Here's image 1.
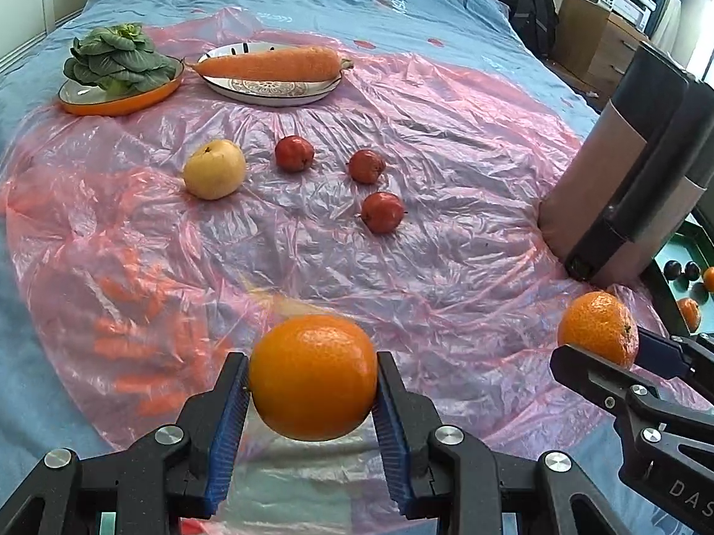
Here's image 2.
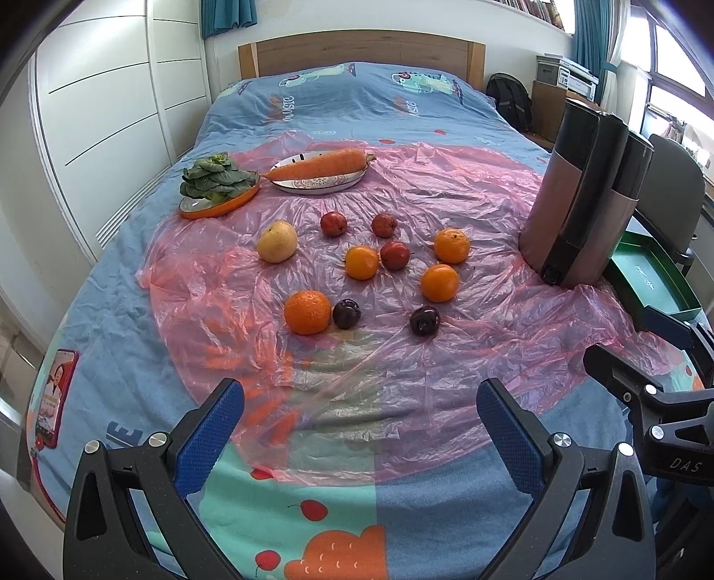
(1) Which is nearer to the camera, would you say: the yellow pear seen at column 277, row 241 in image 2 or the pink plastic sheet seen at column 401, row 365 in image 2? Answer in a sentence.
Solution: In the comparison between the yellow pear seen at column 277, row 241 in image 2 and the pink plastic sheet seen at column 401, row 365 in image 2, the closer to the camera is the pink plastic sheet.
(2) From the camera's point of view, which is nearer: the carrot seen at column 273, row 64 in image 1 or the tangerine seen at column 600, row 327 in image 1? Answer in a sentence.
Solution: Of the carrot seen at column 273, row 64 in image 1 and the tangerine seen at column 600, row 327 in image 1, the one in front from the camera's view is the tangerine.
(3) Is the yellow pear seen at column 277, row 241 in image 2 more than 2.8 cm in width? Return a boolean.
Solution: true
